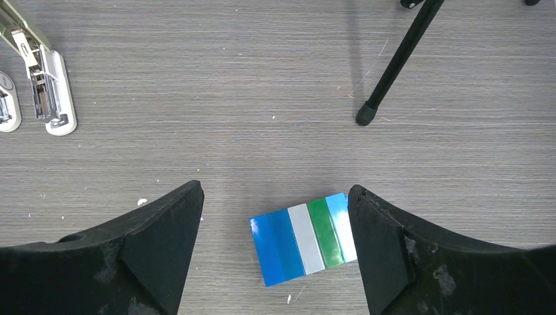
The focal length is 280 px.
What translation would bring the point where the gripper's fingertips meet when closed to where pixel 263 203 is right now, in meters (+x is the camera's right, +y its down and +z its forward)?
(-0.015, 0.032, 0.156)

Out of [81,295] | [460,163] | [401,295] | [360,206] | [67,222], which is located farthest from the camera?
[460,163]

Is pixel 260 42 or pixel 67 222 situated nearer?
pixel 67 222

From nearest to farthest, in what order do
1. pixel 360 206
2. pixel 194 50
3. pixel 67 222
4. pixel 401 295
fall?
1. pixel 401 295
2. pixel 360 206
3. pixel 67 222
4. pixel 194 50

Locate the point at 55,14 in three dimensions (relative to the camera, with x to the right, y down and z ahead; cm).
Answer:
(-28.1, -18.1, 35.2)

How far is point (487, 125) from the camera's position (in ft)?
1.093

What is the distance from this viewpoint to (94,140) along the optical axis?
0.317 meters

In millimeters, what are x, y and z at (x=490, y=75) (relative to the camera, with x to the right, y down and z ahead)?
(261, -103, 349)

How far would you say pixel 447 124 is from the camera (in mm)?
332

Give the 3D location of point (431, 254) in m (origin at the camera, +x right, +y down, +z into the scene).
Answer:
(0.037, 0.023, 0.068)

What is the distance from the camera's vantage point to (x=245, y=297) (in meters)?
0.284

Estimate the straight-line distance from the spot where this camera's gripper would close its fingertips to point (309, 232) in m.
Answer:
0.134

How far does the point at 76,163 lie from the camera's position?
1.017 ft

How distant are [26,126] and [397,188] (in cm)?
42.4

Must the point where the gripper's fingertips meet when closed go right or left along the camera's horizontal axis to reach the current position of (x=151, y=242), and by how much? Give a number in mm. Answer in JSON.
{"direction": "left", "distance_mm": 38}

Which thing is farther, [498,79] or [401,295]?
[498,79]

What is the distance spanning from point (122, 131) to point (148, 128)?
3.0cm

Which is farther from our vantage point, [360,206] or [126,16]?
[126,16]

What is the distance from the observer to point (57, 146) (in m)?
0.314

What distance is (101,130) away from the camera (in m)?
0.319

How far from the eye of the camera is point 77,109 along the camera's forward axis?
32.5 cm

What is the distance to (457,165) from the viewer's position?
321mm

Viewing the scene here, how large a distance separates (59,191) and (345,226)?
0.304 metres

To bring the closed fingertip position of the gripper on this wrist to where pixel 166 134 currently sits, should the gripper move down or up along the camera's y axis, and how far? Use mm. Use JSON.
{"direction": "up", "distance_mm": 44}

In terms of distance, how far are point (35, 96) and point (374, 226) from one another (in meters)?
0.364

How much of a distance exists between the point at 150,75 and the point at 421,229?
0.341 meters

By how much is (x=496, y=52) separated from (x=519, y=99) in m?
0.067
